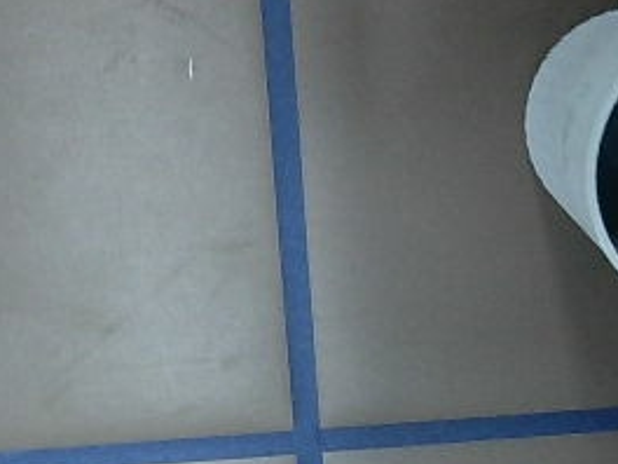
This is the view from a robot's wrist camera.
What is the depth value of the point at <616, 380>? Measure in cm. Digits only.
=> 41.2
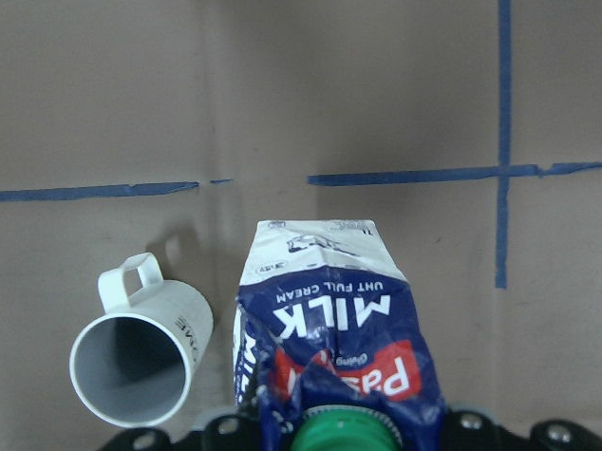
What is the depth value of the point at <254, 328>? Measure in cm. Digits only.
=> 15.0
